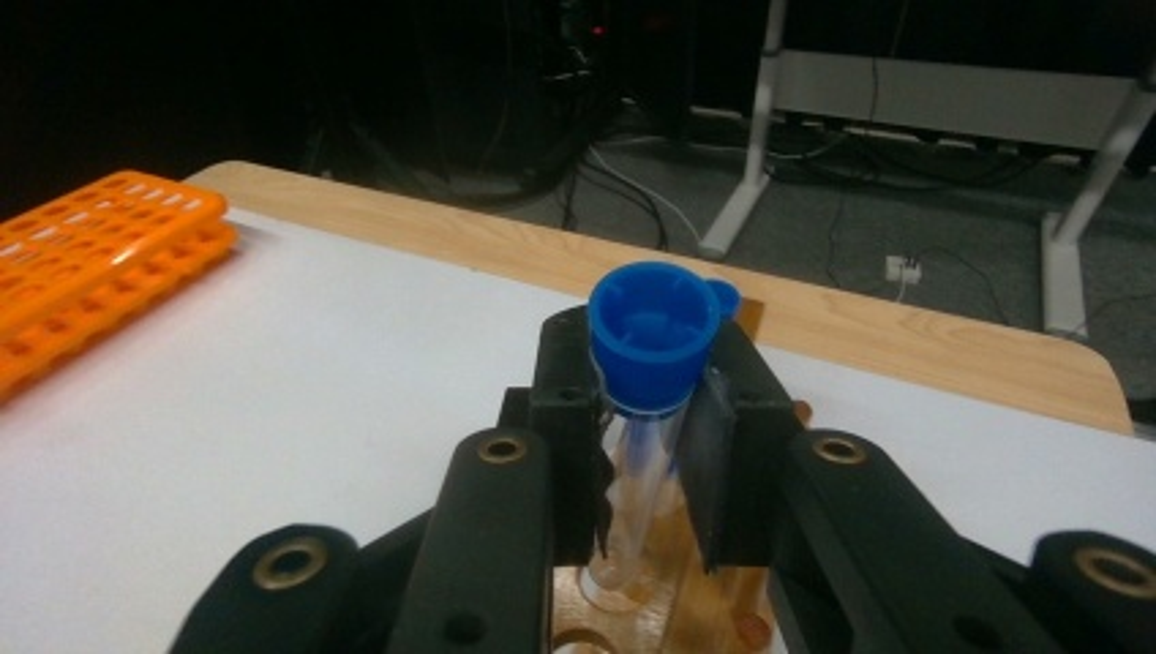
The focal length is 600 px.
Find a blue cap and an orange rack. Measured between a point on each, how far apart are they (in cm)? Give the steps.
Blue cap: pixel (652, 309), depth ≈ 9.0 cm
Orange rack: pixel (107, 249), depth ≈ 39.2 cm
Offset in the image plane ≈ 32.8 cm
Depth offset = 39.2 − 9.0 = 30.2 cm
Straight-line distance = √(offset in the image plane² + depth offset²) = √(32.8² + 30.2²) = 44.6 cm
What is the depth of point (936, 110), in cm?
142.8
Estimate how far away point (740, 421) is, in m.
0.075
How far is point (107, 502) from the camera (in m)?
0.297
